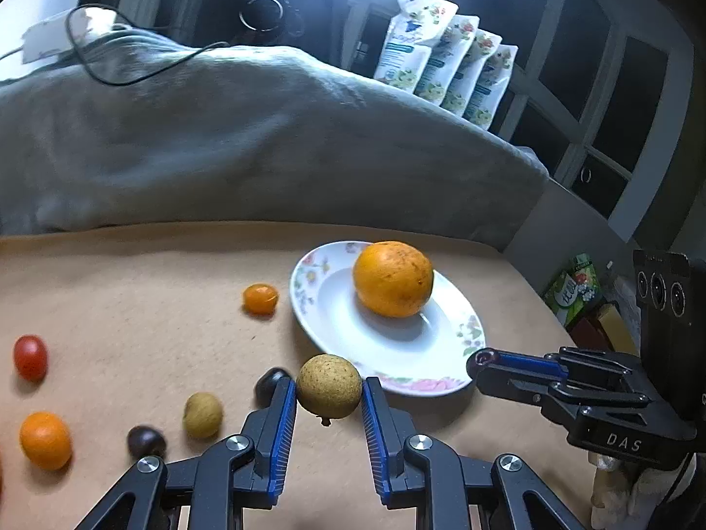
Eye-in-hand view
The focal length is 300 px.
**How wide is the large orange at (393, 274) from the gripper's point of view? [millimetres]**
Looks like 68 mm.

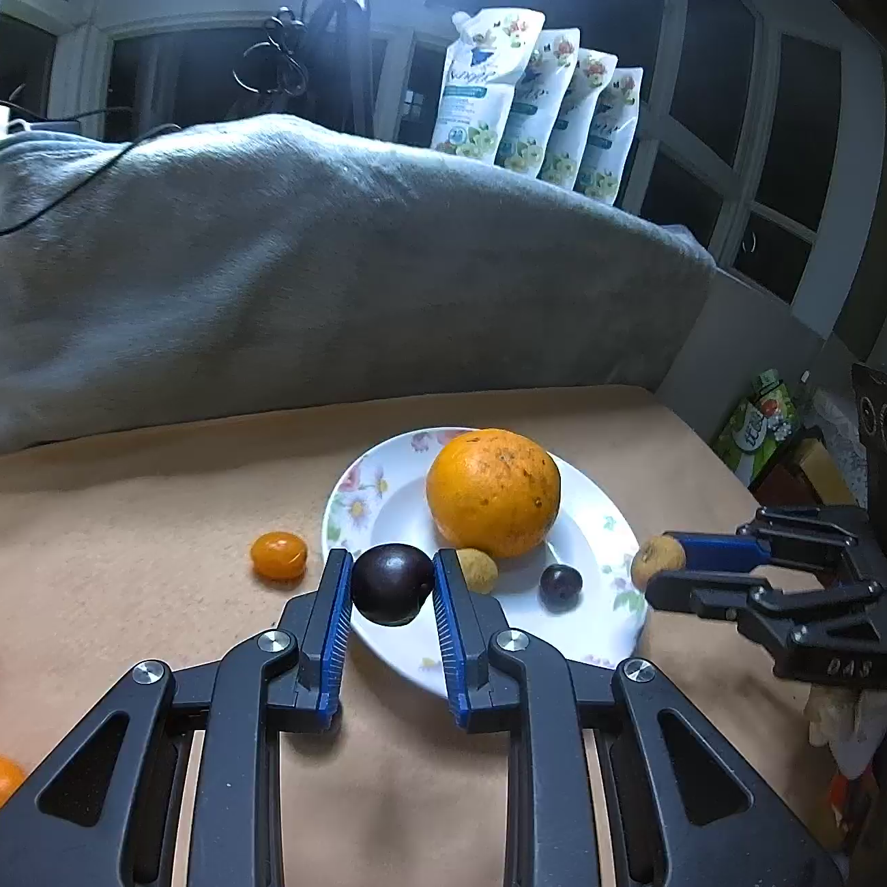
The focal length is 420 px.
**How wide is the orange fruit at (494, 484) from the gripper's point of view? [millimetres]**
Looks like 70 mm.

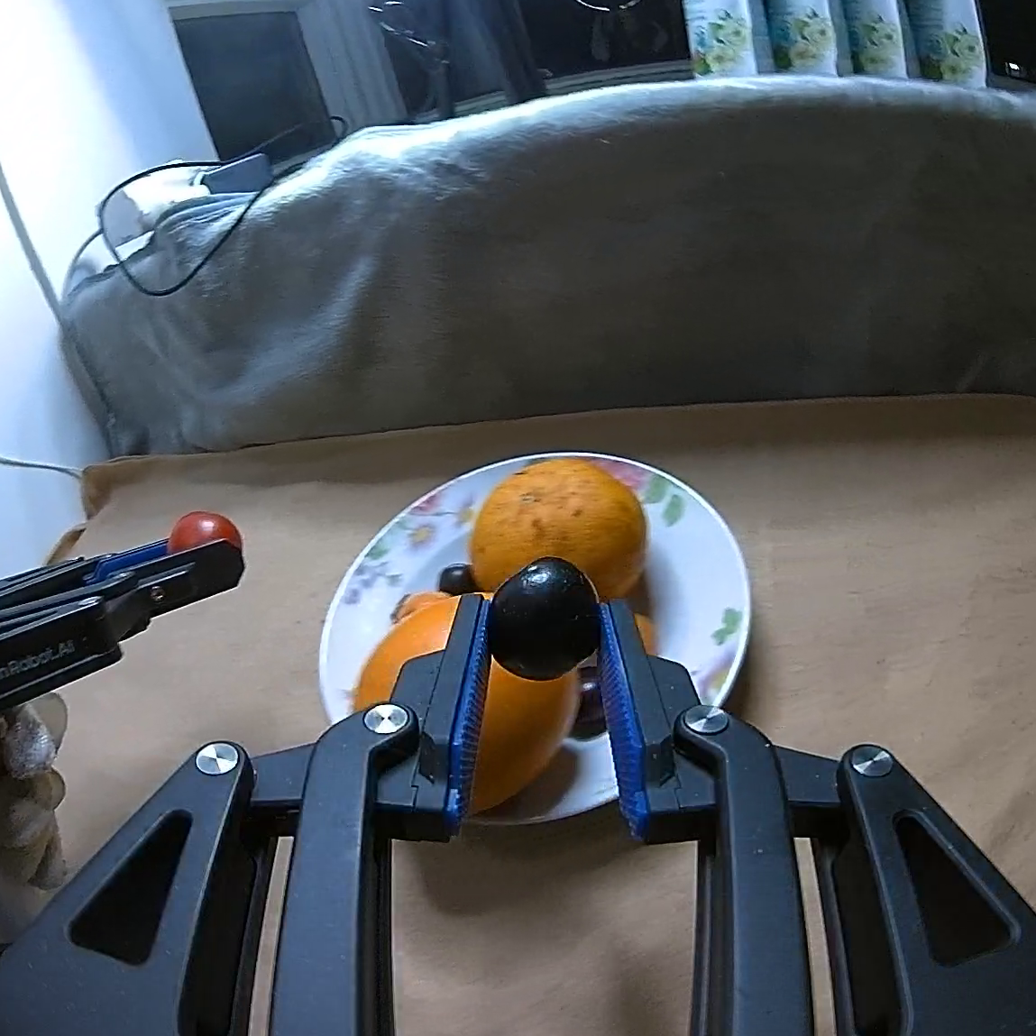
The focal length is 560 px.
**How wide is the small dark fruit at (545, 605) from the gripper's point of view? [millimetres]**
Looks like 26 mm.

